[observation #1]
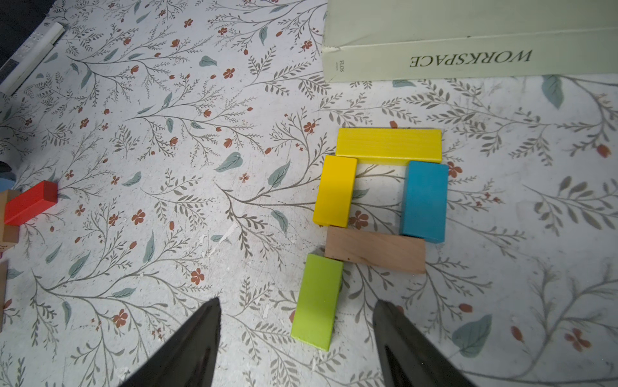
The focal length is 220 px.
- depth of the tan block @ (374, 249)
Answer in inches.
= 6.8
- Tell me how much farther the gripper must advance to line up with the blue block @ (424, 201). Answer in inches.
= 3.6
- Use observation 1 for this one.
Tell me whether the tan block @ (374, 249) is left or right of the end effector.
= right
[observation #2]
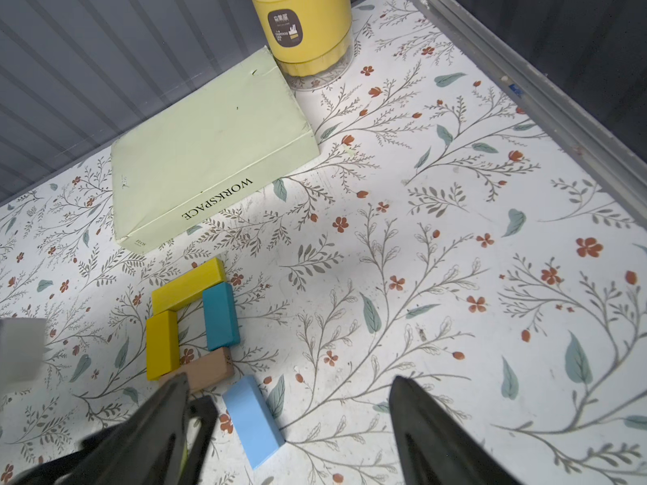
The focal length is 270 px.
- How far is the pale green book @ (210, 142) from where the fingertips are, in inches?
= 12.6
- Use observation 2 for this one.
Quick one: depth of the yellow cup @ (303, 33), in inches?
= 12.5
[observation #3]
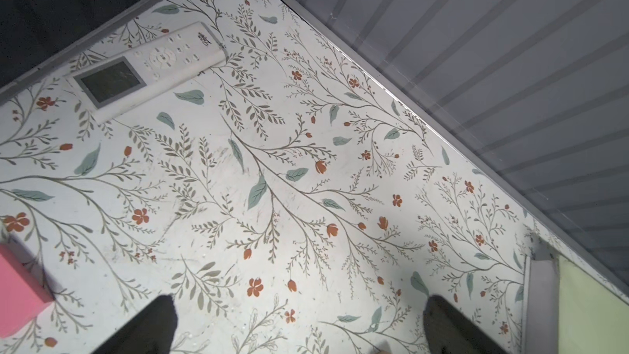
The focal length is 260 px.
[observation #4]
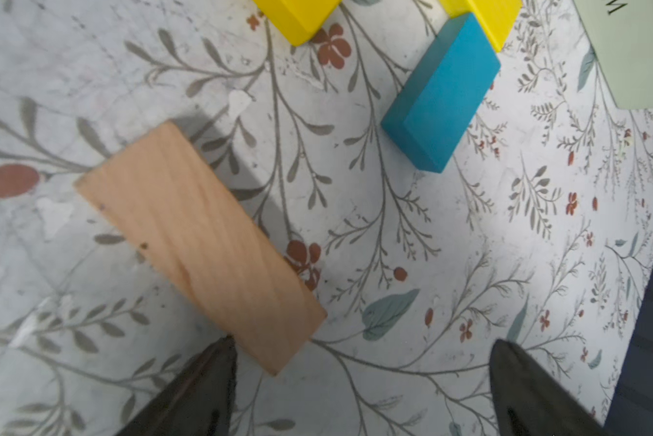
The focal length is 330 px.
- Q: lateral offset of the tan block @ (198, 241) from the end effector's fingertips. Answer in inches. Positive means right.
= -1.9
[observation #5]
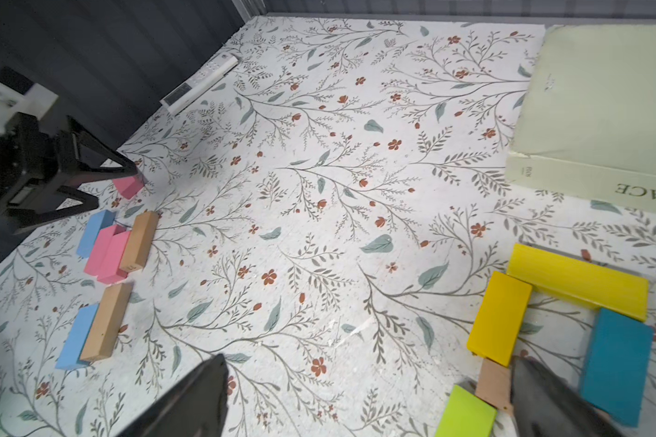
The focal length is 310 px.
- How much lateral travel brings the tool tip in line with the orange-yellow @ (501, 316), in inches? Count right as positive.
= +3.8
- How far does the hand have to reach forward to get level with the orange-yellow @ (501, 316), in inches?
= 4.4
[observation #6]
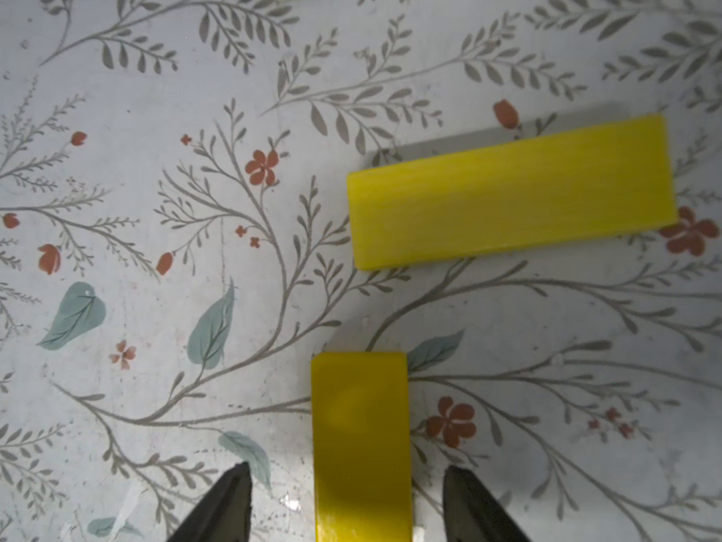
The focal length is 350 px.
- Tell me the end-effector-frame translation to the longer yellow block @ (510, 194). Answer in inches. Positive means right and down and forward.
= +1.8, -2.6, +1.5
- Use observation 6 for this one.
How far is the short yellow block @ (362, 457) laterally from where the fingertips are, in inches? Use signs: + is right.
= +0.1
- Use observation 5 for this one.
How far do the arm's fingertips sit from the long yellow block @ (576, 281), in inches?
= 8.1
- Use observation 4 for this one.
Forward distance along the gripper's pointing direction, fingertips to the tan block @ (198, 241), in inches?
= 0.5
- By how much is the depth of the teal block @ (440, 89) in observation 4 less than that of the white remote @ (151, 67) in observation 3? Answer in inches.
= 5.8
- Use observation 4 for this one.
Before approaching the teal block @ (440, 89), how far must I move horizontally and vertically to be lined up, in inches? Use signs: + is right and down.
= +1.1, -2.3
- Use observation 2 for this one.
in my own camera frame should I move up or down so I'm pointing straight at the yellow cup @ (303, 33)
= up
